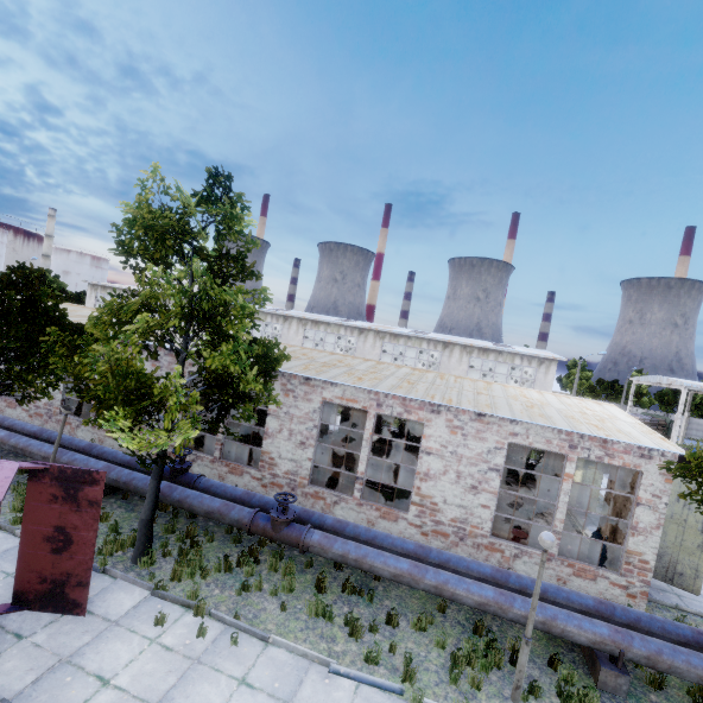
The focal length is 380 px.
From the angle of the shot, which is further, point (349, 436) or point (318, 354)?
point (349, 436)

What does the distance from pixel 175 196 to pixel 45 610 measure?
927 cm

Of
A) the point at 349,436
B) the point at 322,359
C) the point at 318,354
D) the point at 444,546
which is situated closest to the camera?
the point at 444,546

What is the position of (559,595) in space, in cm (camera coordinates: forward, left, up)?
(914, -517, -607)

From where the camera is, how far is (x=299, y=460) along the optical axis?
13.7 meters

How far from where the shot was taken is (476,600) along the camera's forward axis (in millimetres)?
8666

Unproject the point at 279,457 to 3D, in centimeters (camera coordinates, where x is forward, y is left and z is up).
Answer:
(1390, 262, -394)

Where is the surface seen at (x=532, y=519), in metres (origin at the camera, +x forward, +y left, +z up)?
(16.49, -8.06, -7.50)

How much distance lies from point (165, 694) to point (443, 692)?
16.9 feet

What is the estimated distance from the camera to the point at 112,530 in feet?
35.3

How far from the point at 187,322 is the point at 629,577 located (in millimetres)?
13986

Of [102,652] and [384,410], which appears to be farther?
[384,410]

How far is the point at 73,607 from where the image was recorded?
25.1 feet

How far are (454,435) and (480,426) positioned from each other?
86 cm

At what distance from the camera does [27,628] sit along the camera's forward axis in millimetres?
7307

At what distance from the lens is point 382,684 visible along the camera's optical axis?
7.14 m

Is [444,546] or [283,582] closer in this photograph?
[283,582]

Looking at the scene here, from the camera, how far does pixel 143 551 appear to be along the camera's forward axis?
960 centimetres

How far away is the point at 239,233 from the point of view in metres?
9.71

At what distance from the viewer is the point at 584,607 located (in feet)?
29.3

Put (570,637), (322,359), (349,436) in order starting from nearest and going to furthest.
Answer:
(570,637), (322,359), (349,436)

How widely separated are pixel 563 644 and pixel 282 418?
10340 millimetres

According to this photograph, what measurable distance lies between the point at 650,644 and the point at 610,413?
8.14 metres
